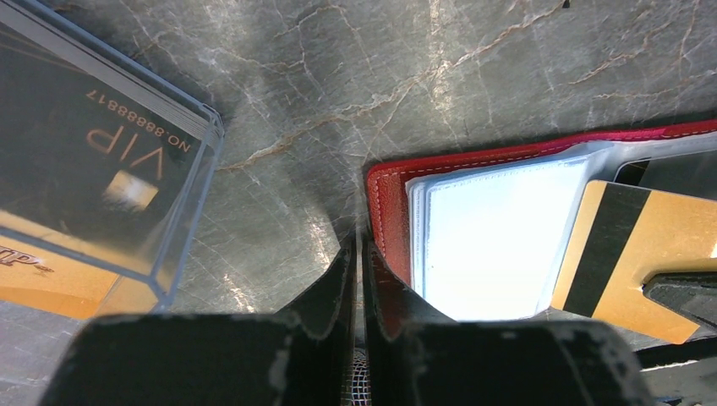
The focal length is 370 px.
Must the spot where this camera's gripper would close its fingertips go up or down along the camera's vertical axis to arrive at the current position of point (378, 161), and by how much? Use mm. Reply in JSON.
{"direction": "up", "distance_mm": 33}

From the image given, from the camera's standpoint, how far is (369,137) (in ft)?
0.386

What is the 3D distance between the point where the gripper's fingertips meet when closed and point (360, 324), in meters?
0.042

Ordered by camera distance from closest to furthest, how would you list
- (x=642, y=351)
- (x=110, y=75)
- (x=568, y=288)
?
(x=110, y=75)
(x=568, y=288)
(x=642, y=351)

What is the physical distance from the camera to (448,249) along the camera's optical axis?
141 millimetres

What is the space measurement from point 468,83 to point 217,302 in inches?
5.40

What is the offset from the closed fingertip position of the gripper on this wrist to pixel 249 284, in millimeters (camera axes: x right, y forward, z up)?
(-48, 9, -16)

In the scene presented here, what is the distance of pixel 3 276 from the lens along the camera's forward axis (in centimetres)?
12.8

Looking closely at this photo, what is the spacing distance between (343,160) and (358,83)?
1.05 inches

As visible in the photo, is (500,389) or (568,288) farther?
(568,288)

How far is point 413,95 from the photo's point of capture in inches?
4.33

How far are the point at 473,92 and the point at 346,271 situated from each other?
2.61 inches

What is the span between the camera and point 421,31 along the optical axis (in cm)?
9.9

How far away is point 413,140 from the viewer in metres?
0.120

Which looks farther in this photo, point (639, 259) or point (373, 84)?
point (639, 259)

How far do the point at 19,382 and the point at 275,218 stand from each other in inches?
7.04

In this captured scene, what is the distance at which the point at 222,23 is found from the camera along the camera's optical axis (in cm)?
9.2

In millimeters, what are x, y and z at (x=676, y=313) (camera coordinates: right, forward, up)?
(123, 143, -43)

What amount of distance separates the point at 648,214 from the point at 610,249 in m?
0.020

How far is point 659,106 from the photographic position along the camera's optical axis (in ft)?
0.399

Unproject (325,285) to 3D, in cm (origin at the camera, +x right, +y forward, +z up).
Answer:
(-1.1, 9.8, -2.2)

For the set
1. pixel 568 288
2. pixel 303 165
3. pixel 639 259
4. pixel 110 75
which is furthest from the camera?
pixel 568 288

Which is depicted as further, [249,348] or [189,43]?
[189,43]

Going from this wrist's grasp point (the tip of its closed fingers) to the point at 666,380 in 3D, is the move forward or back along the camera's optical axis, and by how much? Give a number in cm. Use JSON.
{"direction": "forward", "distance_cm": 13.0}

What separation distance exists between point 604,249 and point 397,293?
0.103 m

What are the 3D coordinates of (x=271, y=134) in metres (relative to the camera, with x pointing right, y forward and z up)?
(-0.029, 0.114, 0.022)

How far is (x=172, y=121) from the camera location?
9.3 centimetres
